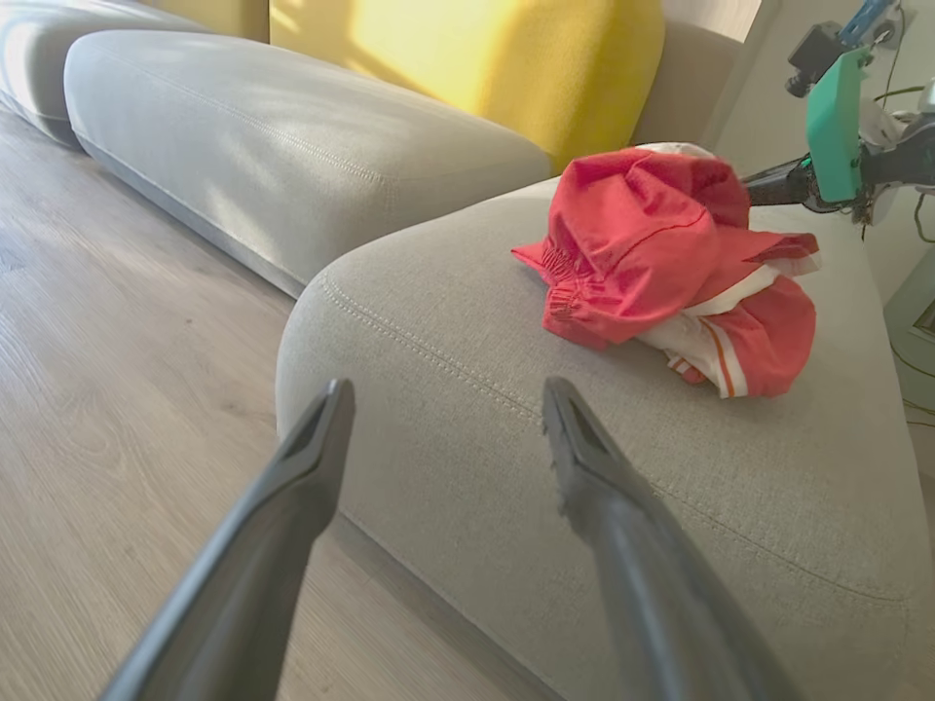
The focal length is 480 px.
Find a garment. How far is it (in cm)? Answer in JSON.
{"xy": [660, 271], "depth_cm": 29.8}
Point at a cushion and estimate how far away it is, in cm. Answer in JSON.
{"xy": [781, 473], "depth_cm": 30.0}
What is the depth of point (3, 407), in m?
0.631
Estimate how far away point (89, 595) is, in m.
0.471
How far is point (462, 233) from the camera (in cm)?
49.6
